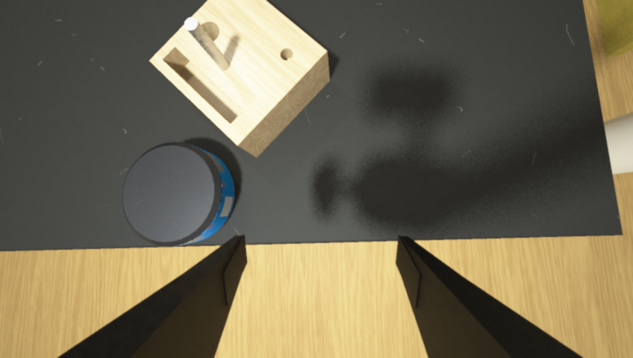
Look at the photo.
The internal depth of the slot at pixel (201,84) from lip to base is 21 mm.
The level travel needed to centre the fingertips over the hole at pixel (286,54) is 140 mm.
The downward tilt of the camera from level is 82 degrees.
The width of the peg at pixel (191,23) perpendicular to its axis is 9 mm.
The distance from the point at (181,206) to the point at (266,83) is 117 mm.
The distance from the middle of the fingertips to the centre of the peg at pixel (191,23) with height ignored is 152 mm.
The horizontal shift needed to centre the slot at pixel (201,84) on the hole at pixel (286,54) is 70 mm.
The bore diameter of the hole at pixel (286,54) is 10 mm.
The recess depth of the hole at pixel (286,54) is 13 mm.
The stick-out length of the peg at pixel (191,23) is 47 mm.
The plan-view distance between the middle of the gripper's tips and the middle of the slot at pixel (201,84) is 151 mm.
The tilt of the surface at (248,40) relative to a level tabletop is 0 degrees.
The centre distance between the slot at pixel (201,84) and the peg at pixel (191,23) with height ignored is 23 mm.
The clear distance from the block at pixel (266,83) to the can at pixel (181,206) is 24 mm.
